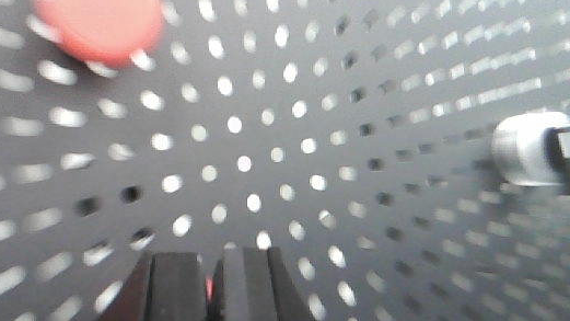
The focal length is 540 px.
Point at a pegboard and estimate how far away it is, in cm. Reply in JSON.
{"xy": [309, 129], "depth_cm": 22.5}
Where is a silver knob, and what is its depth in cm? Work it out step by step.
Location: (526, 147)
Endpoints: (531, 113), (531, 185)
Size in the image = 185 − 113 = 72 px
Physical size ≈ 3.6 cm
Distance from the camera = focal length × physical size ÷ size in the image = 540 × 3.6 ÷ 72 = 27.0 cm
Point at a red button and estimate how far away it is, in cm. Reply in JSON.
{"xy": [99, 0], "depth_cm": 17.0}
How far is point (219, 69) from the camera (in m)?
0.211
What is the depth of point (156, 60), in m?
0.201
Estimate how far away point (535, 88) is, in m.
0.288
